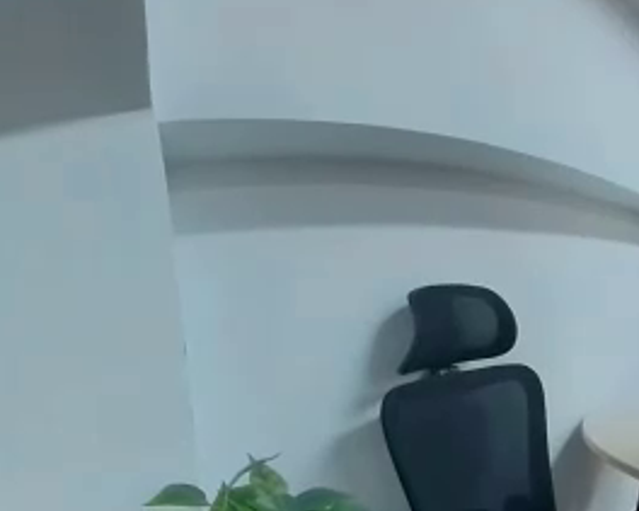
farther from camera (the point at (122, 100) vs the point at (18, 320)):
point at (122, 100)
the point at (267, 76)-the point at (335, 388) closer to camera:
point at (267, 76)
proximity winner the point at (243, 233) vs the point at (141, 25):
point at (141, 25)
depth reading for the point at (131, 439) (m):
0.403
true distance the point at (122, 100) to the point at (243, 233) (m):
0.338
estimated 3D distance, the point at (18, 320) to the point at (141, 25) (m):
0.447
